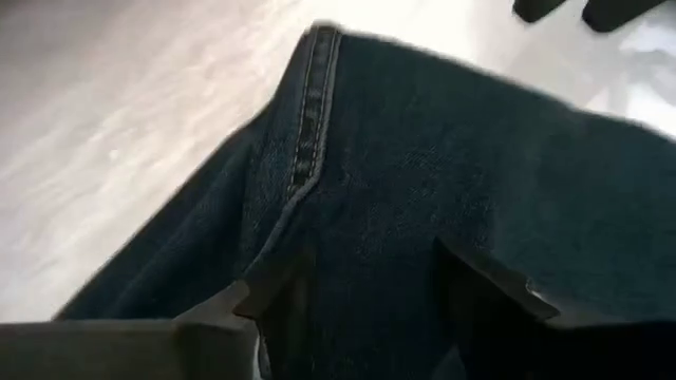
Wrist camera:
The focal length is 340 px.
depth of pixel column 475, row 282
The camera is 7.8 centimetres from pixel column 475, row 282.
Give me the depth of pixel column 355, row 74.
I'd estimate 14.9 centimetres.
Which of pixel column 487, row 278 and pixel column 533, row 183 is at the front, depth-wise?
Pixel column 487, row 278 is closest.
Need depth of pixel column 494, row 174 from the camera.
It's 13.8 centimetres away.
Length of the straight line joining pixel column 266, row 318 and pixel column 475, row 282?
They're about 4.7 centimetres apart.
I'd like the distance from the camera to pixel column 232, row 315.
I'd estimate 6.0 centimetres.
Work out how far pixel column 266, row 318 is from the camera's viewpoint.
I'd estimate 6.3 centimetres.
